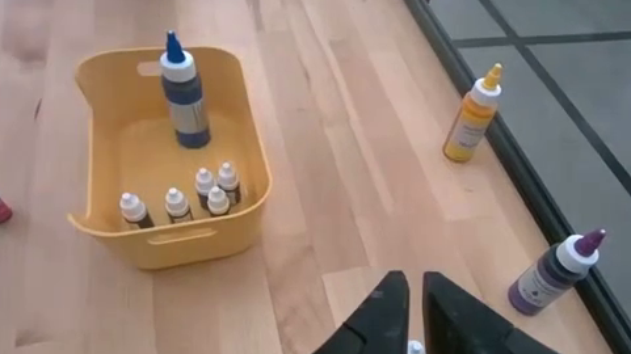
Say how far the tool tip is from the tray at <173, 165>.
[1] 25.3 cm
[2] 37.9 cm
2
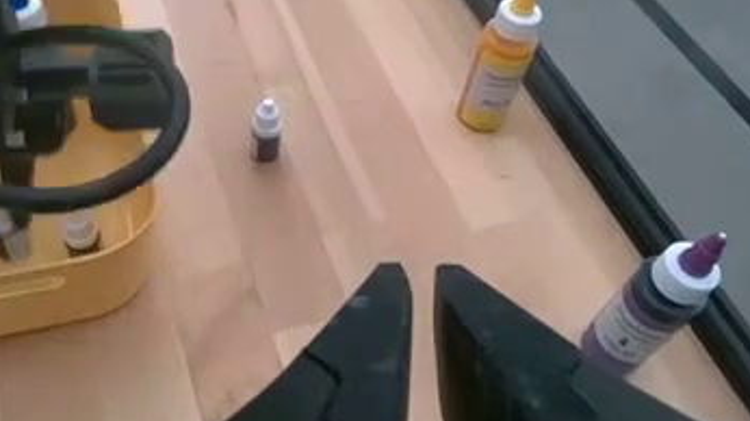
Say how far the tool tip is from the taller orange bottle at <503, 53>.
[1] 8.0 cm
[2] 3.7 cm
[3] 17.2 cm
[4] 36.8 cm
4
